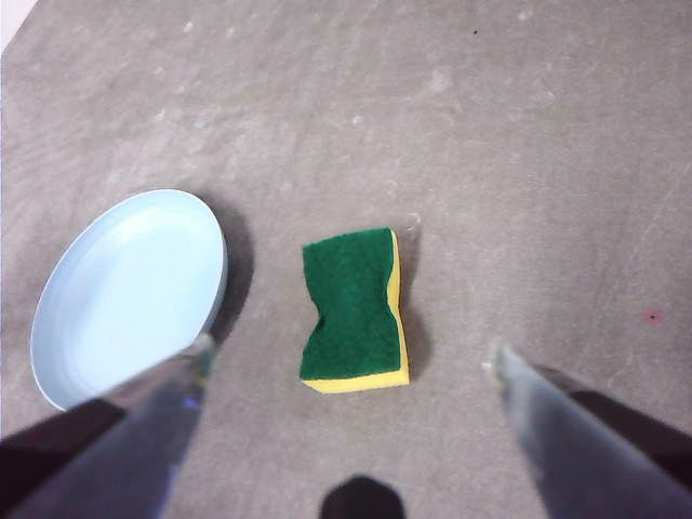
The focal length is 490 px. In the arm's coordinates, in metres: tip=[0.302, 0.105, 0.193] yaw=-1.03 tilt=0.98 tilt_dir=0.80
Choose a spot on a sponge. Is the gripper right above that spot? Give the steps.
Sponge: at (354, 351)
Spot straight below the gripper: (465, 464)
Offset right in the image: about -0.055 m
Offset up in the image: about 0.061 m
Image right, in the arm's axes = (cos(yaw), sin(yaw)) = (cos(-1.03), sin(-1.03)) = (0.515, -0.857)
Image up, in the arm's axes = (-sin(yaw), cos(yaw)) = (0.857, 0.515)
Move = offset right * image right + offset up * image up = -0.055 * (0.515, -0.857) + 0.061 * (0.857, 0.515) = (0.024, 0.079) m
New position = tip + move = (0.302, 0.105) + (0.024, 0.079) = (0.326, 0.184) m
Distance to move = sqrt(0.024^2 + 0.079^2) = 0.083 m
Lined up (within 0.02 m)? 0.083 >= 0.02, so no
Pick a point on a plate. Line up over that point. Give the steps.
Plate: at (135, 287)
Spot straight below the gripper: (465, 464)
Offset right in the image: about -0.274 m
Offset up in the image: about 0.160 m
Image right, in the arm's axes = (cos(yaw), sin(yaw)) = (cos(-1.03), sin(-1.03)) = (0.515, -0.857)
Image up, in the arm's axes = (-sin(yaw), cos(yaw)) = (0.857, 0.515)
Move = offset right * image right + offset up * image up = -0.274 * (0.515, -0.857) + 0.160 * (0.857, 0.515) = (-0.004, 0.317) m
New position = tip + move = (0.302, 0.105) + (-0.004, 0.317) = (0.298, 0.422) m
Distance to move = sqrt((-0.004)^2 + 0.317^2) = 0.317 m
Already lined up (within 0.02 m)? 0.317 >= 0.02, so no
